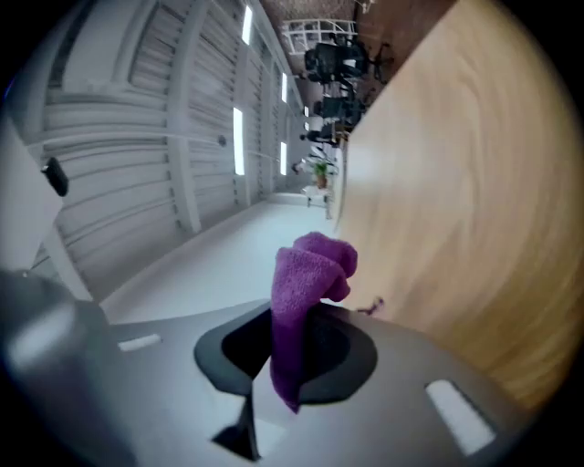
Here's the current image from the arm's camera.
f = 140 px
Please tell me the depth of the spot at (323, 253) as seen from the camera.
98 millimeters
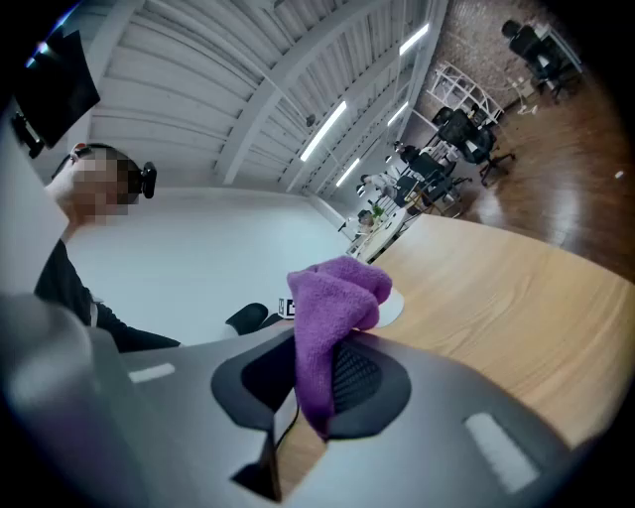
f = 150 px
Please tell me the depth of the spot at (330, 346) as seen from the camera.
78 millimeters
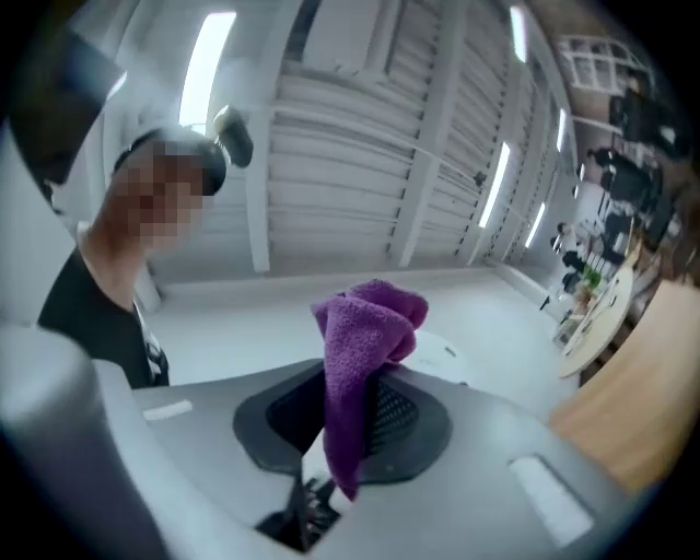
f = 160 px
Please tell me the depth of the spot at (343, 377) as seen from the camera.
77 millimeters
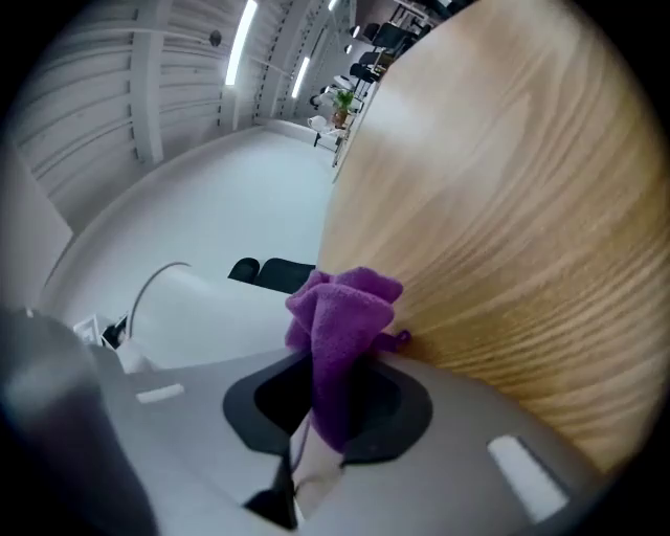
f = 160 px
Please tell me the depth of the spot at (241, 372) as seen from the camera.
57 millimeters
